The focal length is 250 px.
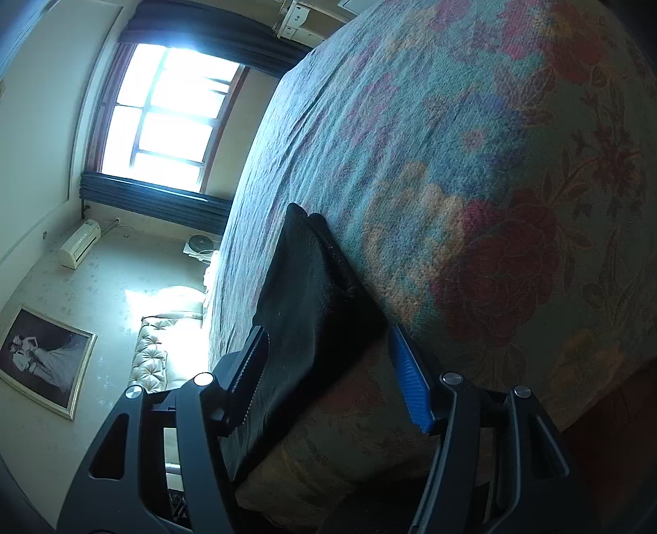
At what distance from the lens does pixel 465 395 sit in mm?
62

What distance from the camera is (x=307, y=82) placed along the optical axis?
474mm

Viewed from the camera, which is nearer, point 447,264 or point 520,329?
point 520,329

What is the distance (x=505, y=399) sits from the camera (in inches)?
2.42

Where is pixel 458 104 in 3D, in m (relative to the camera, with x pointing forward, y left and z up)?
(0.101, -0.068, 0.086)

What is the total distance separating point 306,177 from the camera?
291mm

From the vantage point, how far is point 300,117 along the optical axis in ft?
1.313

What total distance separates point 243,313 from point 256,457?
11.27 inches

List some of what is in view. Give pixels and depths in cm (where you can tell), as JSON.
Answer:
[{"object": "pants", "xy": [304, 296]}, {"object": "bed", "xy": [472, 144], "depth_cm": 9.3}, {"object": "bright window", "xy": [164, 119]}]

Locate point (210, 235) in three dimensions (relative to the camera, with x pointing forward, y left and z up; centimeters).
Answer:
(303.2, 156.6, 39.6)

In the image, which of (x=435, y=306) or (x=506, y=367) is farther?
(x=435, y=306)

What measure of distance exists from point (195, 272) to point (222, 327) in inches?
86.11

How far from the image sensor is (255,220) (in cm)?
55.3

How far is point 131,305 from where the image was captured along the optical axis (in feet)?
6.148

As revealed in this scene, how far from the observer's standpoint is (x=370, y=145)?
17.4 cm

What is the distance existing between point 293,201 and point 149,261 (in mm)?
2997

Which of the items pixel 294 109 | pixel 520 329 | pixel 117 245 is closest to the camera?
pixel 520 329

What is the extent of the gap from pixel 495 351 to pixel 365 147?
0.551ft
